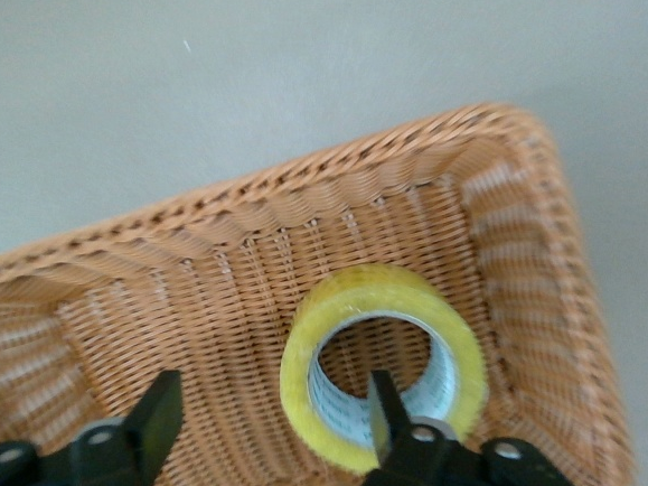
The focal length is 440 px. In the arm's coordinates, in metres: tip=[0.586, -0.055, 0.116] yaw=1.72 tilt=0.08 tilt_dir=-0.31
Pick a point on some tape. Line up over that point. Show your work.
Tape: at (329, 418)
Going straight down, the gripper lands at: (292, 290)
Offset right in the image ≈ 0.022 m
Offset up in the image ≈ -0.063 m
Image right, in the arm's axes = (cos(yaw), sin(yaw)) = (cos(1.72), sin(1.72)) = (-0.149, 0.989)
Image up, in the arm's axes = (-sin(yaw), cos(yaw)) = (-0.989, -0.149)
Move = offset right × image right + offset up × image up = 0.022 × (-0.149, 0.989) + (-0.063) × (-0.989, -0.149) = (0.059, 0.031) m
Goal = tip + move = (0.586, -0.055) + (0.059, 0.031) = (0.645, -0.024) m
Distance to move = √(0.059² + 0.031²) = 0.067 m
Lined up to begin with (within 0.02 m)? 0.067 ≥ 0.02, so no
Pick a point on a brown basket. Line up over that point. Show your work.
Brown basket: at (60, 326)
Going straight down, the gripper lands at: (292, 290)
Offset right in the image ≈ -0.154 m
Offset up in the image ≈ -0.021 m
Image right, in the arm's axes = (cos(yaw), sin(yaw)) = (cos(1.72), sin(1.72)) = (-0.149, 0.989)
Image up, in the arm's axes = (-sin(yaw), cos(yaw)) = (-0.989, -0.149)
Move = offset right × image right + offset up × image up = -0.154 × (-0.149, 0.989) + (-0.021) × (-0.989, -0.149) = (0.044, -0.149) m
Goal = tip + move = (0.586, -0.055) + (0.044, -0.149) = (0.630, -0.204) m
Distance to move = √(0.044² + (-0.149)²) = 0.155 m
Lined up to begin with (within 0.02 m)? 0.155 ≥ 0.02, so no
